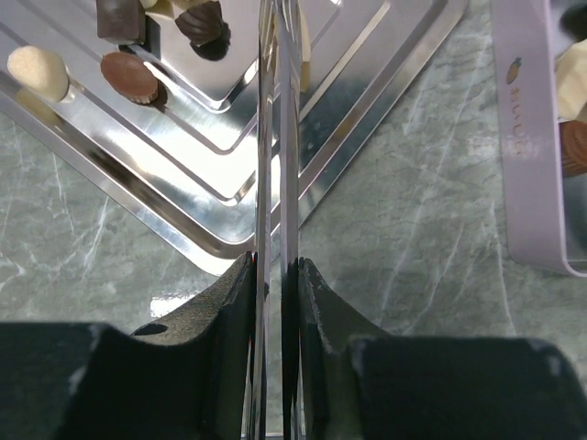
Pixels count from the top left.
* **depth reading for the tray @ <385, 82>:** 231 mm
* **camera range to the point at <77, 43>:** 241 mm
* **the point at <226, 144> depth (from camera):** 239 mm
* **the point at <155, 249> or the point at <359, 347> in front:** the point at <359, 347>
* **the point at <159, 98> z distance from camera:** 239 mm
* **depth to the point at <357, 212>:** 237 mm
